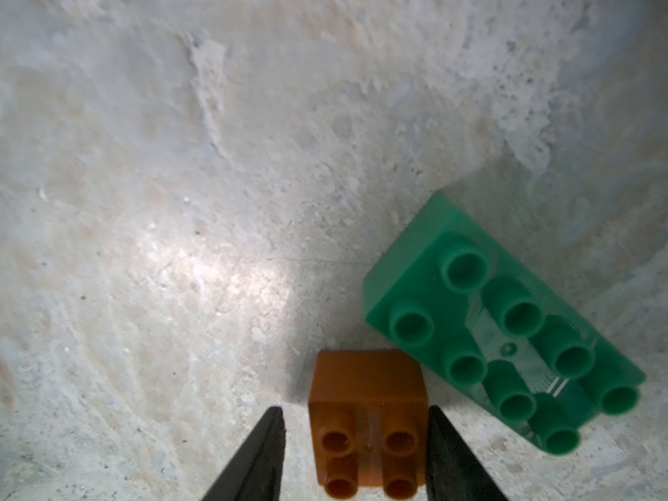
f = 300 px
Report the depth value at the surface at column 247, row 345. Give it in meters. 0.100 m
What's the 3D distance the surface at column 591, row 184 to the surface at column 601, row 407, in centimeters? 5.1 cm
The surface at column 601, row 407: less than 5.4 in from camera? yes
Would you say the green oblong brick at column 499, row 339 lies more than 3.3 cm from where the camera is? yes
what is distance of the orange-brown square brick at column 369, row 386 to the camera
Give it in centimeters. 8.0 cm
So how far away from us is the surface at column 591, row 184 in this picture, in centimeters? 7.6 cm
